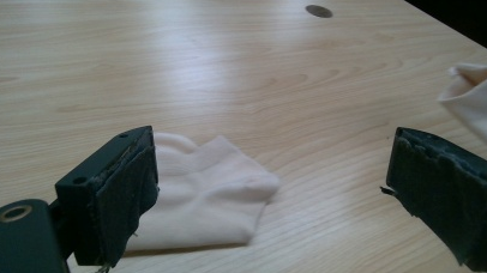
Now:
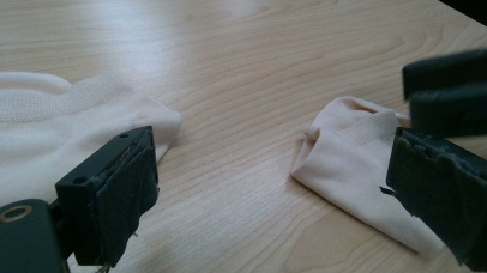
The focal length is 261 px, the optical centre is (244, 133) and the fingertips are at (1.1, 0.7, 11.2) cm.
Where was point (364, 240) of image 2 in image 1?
out of view
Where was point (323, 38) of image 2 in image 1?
[389, 104]
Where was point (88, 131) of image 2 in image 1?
[211, 186]
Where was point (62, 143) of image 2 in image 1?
[196, 195]
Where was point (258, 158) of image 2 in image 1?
[334, 220]
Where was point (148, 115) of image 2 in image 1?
[255, 178]
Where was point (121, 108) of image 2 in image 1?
[231, 167]
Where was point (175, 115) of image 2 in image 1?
[275, 179]
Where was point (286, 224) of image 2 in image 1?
out of view
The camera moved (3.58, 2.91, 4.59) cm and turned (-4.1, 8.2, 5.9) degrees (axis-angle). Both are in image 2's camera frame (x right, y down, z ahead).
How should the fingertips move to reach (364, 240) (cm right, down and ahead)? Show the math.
In image 1: out of view, so can't triangulate
Estimated depth: about 13.5 cm
Right of the camera = (x - centre x) * depth / focal length = (364 - 244) * 13.5 / 261 = 6.2 cm
Down from the camera = (y - centre y) * depth / focal length = (240 - 133) * 13.5 / 261 = 5.5 cm
From the fingertips = (right, down, depth) - fingertips = (6.2, 5.5, 13.5) - (1.1, 0.7, 11.2) = (5.1, 4.8, 2.3) cm
Between the fingers? no
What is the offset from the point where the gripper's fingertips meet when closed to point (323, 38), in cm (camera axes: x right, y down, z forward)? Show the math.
In image 1: (389, 104)
Lens distortion: small
Without the rotation = (389, 104) rotated by (4.1, -8.2, -5.9) degrees = (340, 75)
Disparity in y = 75 - 38 = 37 px
Pixels from centre = 75 - 133 = -58 px
Depth = (focal length * move down - pixels from centre * move ahead) / disparity = (261 * 2.91 - (-58) * 4.59) / 37 = (759.51 - (-266.22)) / 37 = 1025.73 / 37 = 27.7 cm
Right of the camera = (x - centre x) * depth / focal length = (323 - 244) * 27.7 / 261 = 8.4 cm
Down from the camera = (y - centre y) * depth / focal length = (38 - 133) * 27.7 / 261 = -10.1 cm
From the fingertips = (right, down, depth) - fingertips = (8.4, -10.1, 27.7) - (1.1, 0.7, 11.2) = (7.3, -10.8, 16.5) cm
Between the fingers? no
